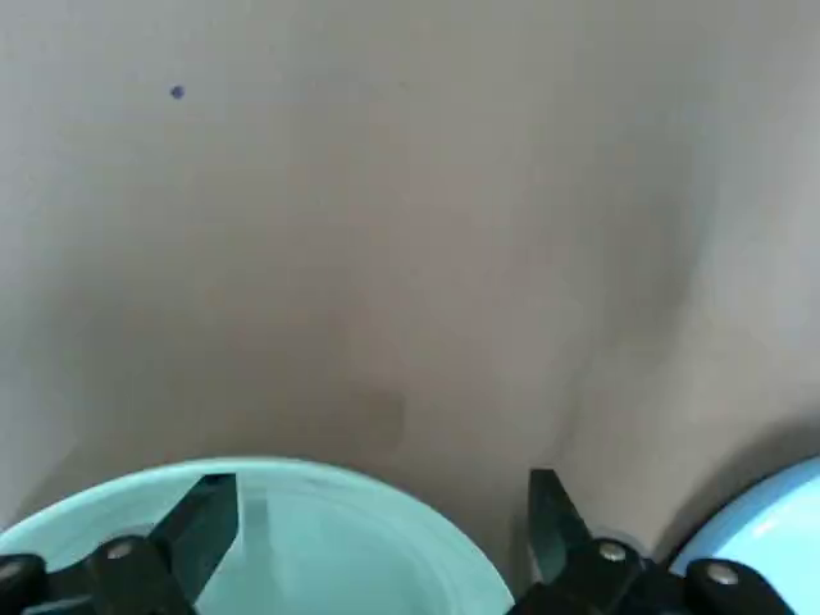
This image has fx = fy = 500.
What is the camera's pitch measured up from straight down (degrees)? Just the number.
16
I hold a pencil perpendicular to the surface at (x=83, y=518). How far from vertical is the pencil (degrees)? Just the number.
21
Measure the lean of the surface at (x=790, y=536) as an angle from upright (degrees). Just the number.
85
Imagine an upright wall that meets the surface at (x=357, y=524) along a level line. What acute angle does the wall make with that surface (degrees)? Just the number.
81
